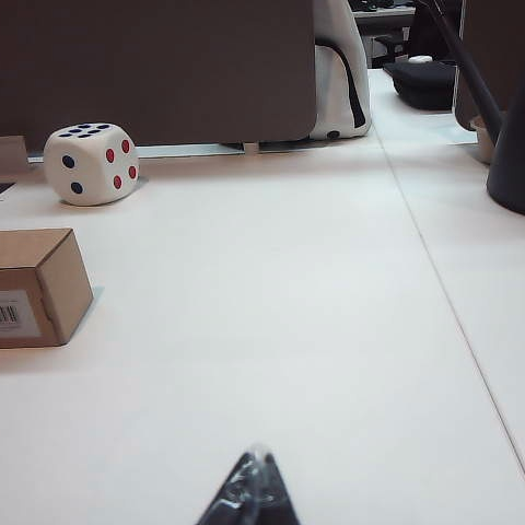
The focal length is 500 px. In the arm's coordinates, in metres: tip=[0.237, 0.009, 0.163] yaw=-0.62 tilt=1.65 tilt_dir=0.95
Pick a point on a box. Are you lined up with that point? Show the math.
Box: pixel (13, 287)
Going straight down, the gripper lands: below the picture
Offset right in the picture ~ -0.203 m
Offset up in the picture ~ 0.229 m
Picture right, in the arm's axes = (cos(yaw), sin(yaw)) = (cos(-0.62), sin(-0.62)) = (0.814, -0.581)
Picture up, in the arm's axes = (-sin(yaw), cos(yaw)) = (0.581, 0.814)
Move = offset right * picture right + offset up * picture up = -0.203 * (0.814, -0.581) + 0.229 * (0.581, 0.814) = (-0.032, 0.304) m
Goal = tip + move = (0.237, 0.009) + (-0.032, 0.304) = (0.205, 0.313) m
Distance to move = sqrt((-0.032)**2 + 0.304**2) = 0.306 m
Lined up (within 0.02 m)? 0.306 >= 0.02, so no
